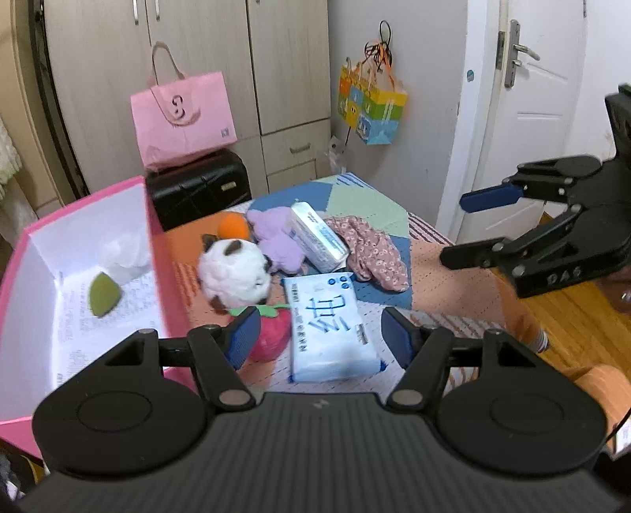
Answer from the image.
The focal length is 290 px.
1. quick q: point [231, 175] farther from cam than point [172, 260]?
Yes.
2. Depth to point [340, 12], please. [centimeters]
91.6 cm.
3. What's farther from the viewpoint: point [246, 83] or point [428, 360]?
Point [246, 83].
